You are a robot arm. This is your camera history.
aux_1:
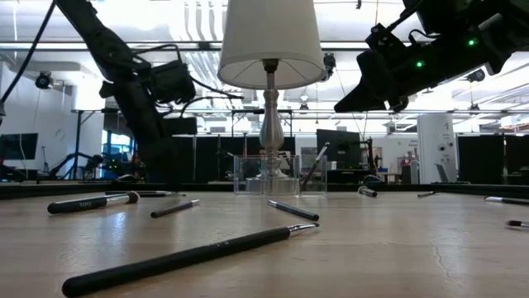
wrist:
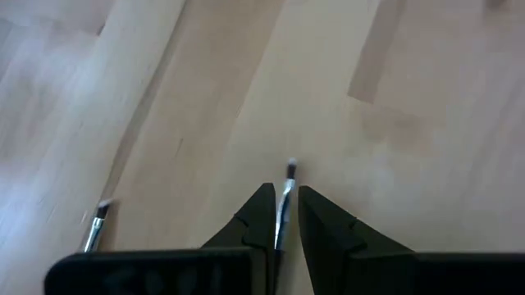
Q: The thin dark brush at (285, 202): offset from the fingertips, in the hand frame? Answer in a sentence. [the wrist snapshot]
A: In gripper coordinates, the offset from the fingertips to the thin dark brush at (285, 202) is 0.1cm to the left, 0.6cm down and 0.5cm forward.
